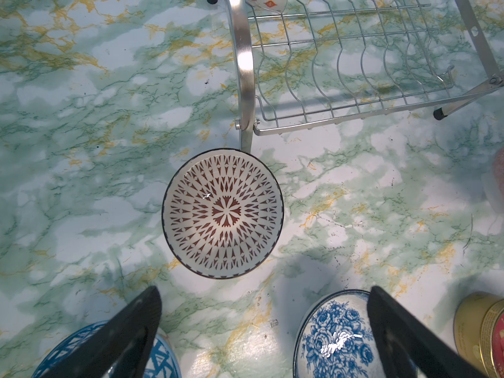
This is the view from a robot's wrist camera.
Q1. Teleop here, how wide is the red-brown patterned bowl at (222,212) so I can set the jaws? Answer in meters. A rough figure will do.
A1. Approximately 0.12 meters.

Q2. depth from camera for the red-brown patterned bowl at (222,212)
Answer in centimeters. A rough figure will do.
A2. Approximately 25 centimeters.

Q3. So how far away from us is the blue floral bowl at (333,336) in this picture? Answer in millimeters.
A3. Approximately 240 millimeters.

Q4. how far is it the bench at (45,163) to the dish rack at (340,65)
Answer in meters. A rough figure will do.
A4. Approximately 0.41 meters.

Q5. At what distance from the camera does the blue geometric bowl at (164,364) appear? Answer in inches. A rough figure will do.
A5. Approximately 7 inches.

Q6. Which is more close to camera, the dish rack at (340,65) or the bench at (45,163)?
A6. The bench.

